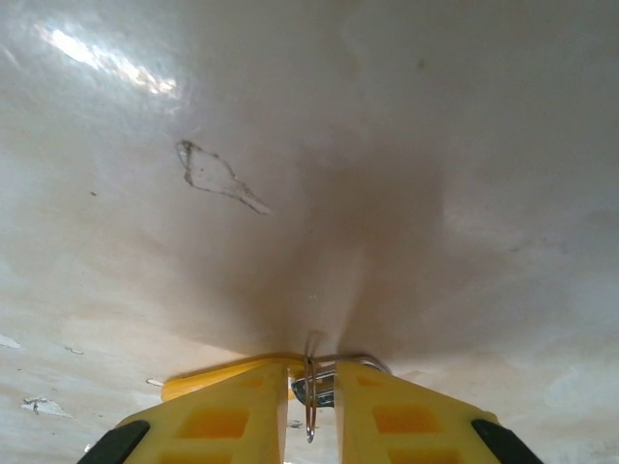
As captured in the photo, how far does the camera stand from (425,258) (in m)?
0.068

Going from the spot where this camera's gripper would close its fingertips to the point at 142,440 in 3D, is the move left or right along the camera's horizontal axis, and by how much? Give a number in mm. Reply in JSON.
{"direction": "left", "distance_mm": 27}

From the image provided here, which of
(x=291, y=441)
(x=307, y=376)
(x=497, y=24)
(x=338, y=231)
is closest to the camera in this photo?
(x=497, y=24)

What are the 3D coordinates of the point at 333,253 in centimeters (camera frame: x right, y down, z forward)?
(0.4, 0.3, 6.8)

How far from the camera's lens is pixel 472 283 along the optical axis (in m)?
0.073

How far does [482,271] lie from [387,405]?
0.030m

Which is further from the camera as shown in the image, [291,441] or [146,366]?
[291,441]

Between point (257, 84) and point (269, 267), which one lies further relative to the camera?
point (269, 267)

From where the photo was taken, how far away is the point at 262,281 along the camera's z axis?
0.074 m

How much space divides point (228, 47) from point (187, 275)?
0.143ft

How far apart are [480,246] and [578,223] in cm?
1.5

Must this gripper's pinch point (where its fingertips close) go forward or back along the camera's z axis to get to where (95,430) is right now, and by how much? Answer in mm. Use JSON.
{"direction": "forward", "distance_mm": 43}

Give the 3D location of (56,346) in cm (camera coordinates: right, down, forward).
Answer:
(-6.3, 2.7, 9.3)

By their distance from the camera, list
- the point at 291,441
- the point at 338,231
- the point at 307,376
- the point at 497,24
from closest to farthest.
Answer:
the point at 497,24
the point at 338,231
the point at 307,376
the point at 291,441

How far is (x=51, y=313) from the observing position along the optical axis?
0.083m

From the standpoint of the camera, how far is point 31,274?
0.074 metres

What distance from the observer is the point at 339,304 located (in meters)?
0.078

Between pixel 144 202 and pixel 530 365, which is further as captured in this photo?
pixel 530 365

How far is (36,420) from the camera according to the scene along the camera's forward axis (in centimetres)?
13.0

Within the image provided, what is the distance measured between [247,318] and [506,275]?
0.053m

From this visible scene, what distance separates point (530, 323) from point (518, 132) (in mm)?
49

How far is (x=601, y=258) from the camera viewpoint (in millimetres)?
67

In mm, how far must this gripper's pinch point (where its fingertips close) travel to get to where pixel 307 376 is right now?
2

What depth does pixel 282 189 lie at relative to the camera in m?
0.058

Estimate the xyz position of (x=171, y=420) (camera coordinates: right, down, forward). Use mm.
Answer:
(-24, 31, 64)

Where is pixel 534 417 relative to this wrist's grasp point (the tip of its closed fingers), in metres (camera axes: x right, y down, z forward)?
(0.070, 0.021, 0.025)

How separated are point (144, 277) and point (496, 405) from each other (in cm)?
10.5
